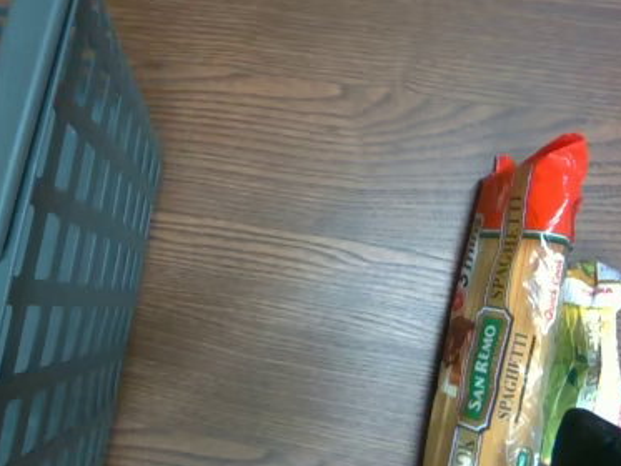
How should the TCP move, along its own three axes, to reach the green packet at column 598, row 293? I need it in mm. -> right: 217; down: 105; forward: 225
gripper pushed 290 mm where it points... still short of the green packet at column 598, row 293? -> no
